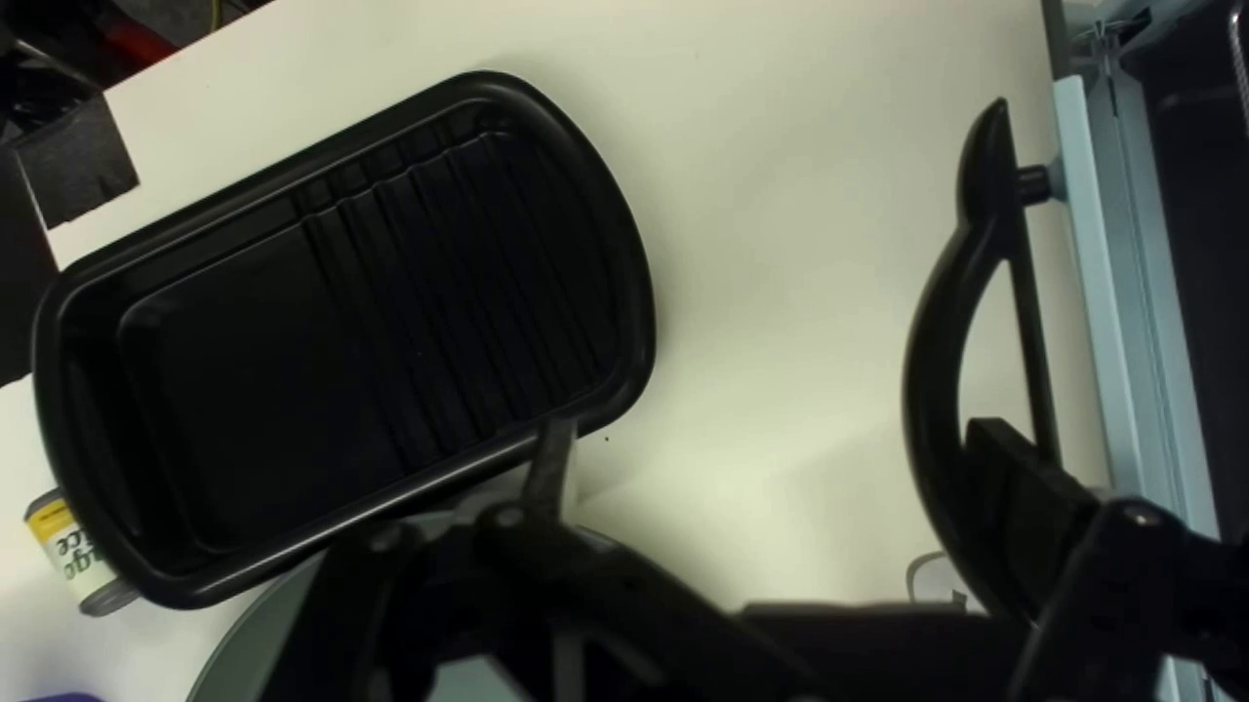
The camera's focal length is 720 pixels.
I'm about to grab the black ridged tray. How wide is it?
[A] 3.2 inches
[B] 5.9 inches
B
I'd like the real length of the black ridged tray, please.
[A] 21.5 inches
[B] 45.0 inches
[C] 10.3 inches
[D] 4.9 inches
C
